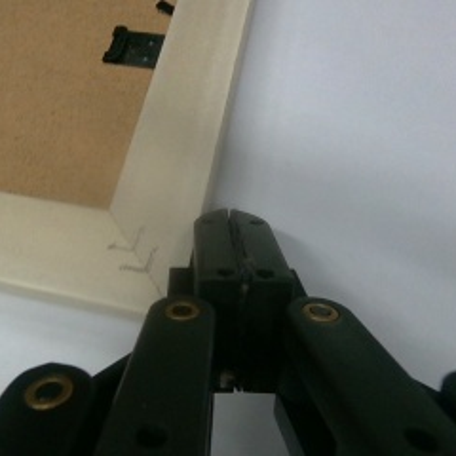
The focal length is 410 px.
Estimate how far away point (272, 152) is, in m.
0.154
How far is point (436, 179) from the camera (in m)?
0.145
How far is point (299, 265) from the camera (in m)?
0.138
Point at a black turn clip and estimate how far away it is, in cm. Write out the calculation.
Location: (130, 46)
Edge pixels: (111, 44), (158, 54)
Size in the image = sqrt((158 - 111)^2 + (54 - 44)^2) = 48 px
True size: about 2.0 cm
Distance = focal length * true size / size in the image = 410 * 2.0 / 48 = 17.1 cm
